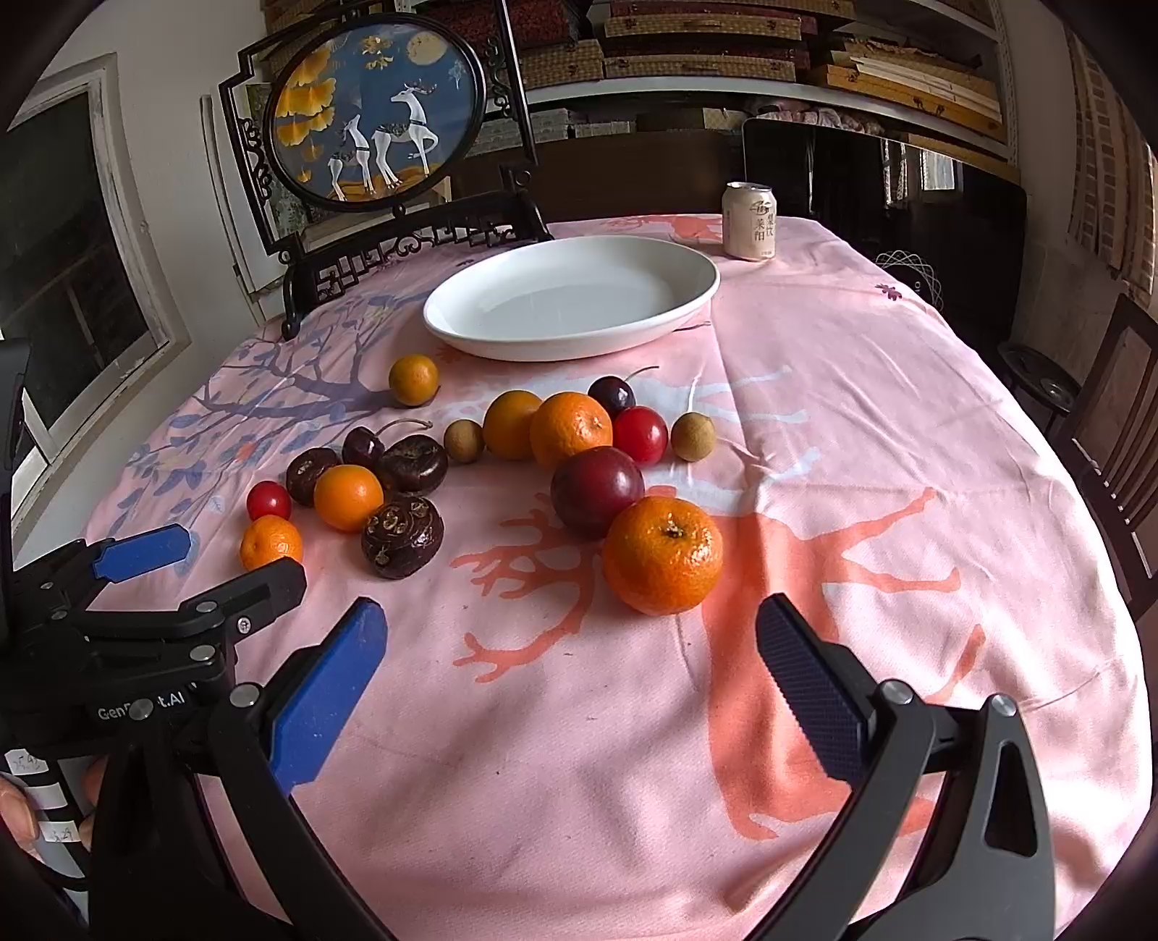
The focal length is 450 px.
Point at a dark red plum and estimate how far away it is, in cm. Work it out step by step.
Location: (596, 491)
Opposite edges: (562, 521), (626, 455)
Size in the image = sqrt((626 - 562)^2 + (521 - 455)^2) = 92 px
True size ≈ 3.9 cm
Depth = focal length * true size / size in the image = 450 * 3.9 / 92 = 19.1 cm
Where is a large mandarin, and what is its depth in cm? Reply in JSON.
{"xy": [663, 554], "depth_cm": 14.9}
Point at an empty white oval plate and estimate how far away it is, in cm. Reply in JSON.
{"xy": [572, 297], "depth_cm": 38.8}
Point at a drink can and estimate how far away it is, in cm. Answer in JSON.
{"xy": [750, 221], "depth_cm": 41.1}
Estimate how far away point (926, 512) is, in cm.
17.2
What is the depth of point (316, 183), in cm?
42.8
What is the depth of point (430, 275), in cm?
54.0
